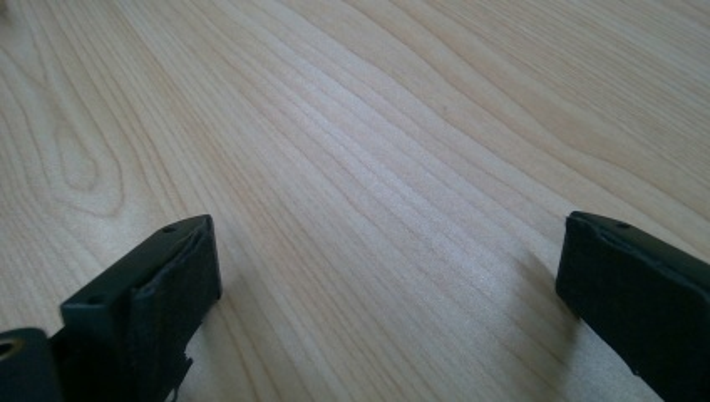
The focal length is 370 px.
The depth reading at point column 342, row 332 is 3.6 inches.
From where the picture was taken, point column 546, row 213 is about 4.2 inches away.
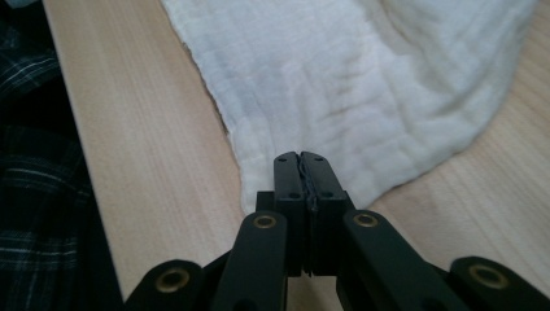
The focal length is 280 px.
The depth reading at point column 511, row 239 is 3.8 inches.
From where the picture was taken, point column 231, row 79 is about 5.1 inches away.
